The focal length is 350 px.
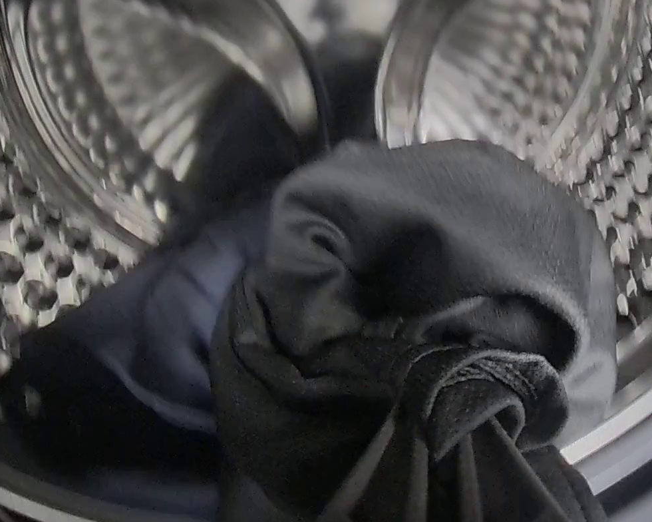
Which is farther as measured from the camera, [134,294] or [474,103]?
[474,103]

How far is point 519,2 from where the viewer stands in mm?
177

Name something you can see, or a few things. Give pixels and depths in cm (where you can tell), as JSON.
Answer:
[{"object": "dark blue garment", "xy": [142, 329], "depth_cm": 16.5}, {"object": "dark grey garment", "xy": [423, 287]}]

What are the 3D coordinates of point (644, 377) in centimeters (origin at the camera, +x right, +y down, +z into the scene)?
(12.6, 5.5, 10.2)

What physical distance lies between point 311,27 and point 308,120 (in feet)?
0.20

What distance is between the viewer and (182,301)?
179 millimetres

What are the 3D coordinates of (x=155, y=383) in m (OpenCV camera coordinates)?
(-0.079, 0.056, 0.156)

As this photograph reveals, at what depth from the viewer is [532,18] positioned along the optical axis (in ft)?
0.61

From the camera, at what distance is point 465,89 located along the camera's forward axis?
0.22 metres

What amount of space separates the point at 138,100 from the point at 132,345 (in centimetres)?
17.4

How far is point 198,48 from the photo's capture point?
20.5 centimetres

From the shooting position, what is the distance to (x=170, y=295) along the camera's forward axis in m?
0.18

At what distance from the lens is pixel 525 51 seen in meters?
0.20

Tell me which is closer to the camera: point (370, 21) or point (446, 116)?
point (370, 21)

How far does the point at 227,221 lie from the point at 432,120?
0.16m

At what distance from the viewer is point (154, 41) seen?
20.3 centimetres

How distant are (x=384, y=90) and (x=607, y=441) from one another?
0.23 meters
